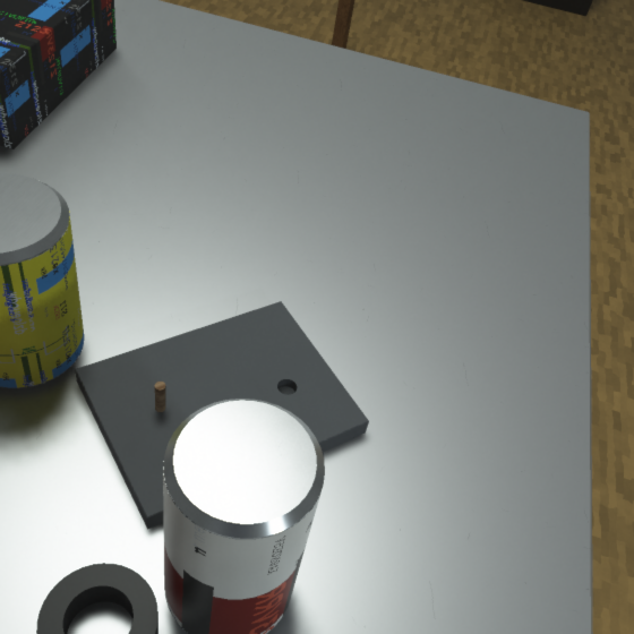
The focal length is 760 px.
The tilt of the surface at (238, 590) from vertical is 0°.
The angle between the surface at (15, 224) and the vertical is 90°.
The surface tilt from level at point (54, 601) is 0°.
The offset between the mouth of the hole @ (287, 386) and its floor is 0.7cm.
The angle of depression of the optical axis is 46°.
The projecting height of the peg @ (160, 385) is 2.2cm.
